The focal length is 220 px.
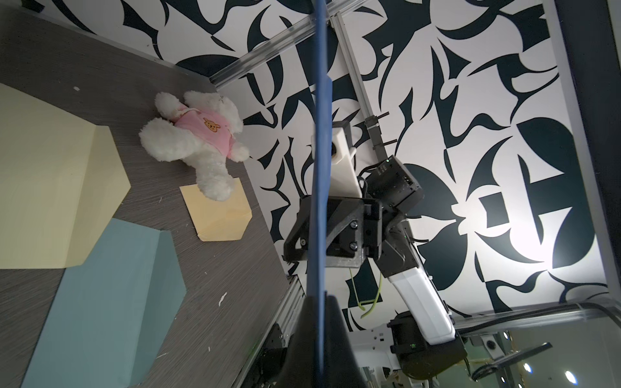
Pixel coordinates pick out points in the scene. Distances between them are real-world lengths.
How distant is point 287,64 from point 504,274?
3.115ft

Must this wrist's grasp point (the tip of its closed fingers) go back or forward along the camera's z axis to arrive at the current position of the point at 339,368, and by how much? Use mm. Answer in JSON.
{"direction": "back", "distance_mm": 36}

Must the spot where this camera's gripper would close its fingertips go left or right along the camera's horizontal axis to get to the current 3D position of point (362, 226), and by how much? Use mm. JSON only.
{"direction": "right", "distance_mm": 50}

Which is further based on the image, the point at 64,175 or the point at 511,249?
the point at 511,249

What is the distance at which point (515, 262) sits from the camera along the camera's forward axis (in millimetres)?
672

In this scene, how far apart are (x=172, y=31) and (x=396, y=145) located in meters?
0.664

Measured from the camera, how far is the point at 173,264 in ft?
1.327

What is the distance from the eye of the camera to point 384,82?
0.676 m

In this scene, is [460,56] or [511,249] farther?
[511,249]

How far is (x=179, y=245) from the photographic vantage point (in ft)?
1.454

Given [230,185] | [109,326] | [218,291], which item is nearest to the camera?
[109,326]

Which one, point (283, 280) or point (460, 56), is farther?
point (283, 280)

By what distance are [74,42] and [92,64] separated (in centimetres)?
3.6

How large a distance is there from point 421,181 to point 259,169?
568 millimetres

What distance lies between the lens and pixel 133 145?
1.370 ft

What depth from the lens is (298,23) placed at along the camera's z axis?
2.214 ft

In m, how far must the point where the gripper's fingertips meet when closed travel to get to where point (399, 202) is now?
0.238

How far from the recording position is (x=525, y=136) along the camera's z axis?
613 millimetres

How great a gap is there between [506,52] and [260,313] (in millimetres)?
955

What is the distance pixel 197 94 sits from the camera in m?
0.568

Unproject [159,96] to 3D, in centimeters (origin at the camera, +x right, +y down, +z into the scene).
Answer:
(-33.4, -18.0, 46.1)

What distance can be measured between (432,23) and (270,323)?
934 millimetres

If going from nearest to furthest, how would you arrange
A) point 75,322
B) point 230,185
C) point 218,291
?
point 75,322, point 230,185, point 218,291

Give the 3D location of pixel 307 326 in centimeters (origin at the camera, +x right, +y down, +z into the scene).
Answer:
(-0.3, 4.5, 7.4)

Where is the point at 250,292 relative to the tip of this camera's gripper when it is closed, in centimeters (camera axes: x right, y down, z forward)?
(-17.9, 22.0, 49.4)

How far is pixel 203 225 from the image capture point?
1.660 ft

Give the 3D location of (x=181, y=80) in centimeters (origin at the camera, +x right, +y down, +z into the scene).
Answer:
(-37.5, -27.7, 60.4)
